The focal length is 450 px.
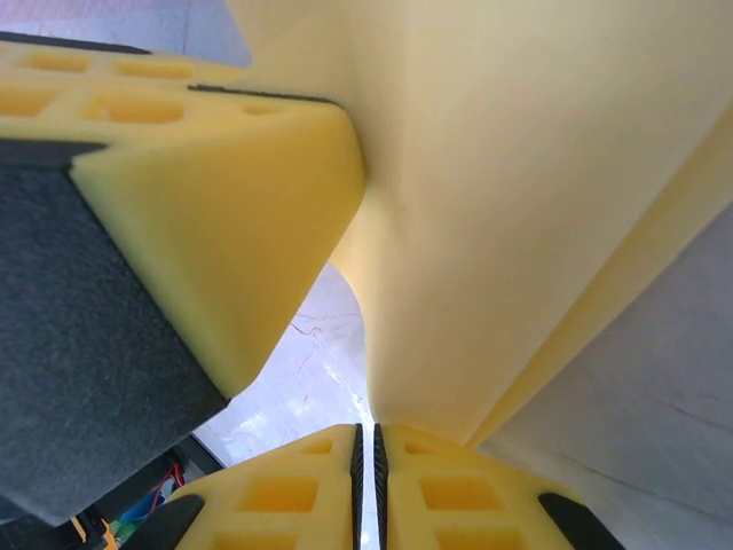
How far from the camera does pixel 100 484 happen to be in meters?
0.06

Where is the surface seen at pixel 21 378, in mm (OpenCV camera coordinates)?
(-35, 11, 46)

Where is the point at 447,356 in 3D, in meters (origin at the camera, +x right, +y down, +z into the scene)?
(0.015, 0.014, 0.078)

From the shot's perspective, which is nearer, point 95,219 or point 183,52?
point 95,219

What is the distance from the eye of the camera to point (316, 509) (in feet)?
0.20

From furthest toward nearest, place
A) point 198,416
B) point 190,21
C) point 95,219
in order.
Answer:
point 190,21
point 198,416
point 95,219

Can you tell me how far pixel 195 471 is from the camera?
323 millimetres

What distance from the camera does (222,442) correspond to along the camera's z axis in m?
0.25

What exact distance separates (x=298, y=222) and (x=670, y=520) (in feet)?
0.22

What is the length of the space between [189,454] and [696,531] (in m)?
0.30

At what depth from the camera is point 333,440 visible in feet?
0.27

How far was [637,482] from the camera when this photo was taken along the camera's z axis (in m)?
0.07

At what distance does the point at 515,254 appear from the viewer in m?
0.06

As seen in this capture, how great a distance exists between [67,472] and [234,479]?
0.072 ft

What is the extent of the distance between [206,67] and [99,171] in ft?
0.14

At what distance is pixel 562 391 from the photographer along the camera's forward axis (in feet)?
0.22

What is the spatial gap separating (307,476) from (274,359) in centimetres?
7.4

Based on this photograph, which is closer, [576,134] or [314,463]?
[576,134]

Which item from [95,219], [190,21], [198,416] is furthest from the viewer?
[190,21]

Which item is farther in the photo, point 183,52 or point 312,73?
point 183,52

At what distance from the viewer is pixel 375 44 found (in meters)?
0.06

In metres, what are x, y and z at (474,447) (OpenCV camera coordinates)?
(0.022, 0.033, 0.087)
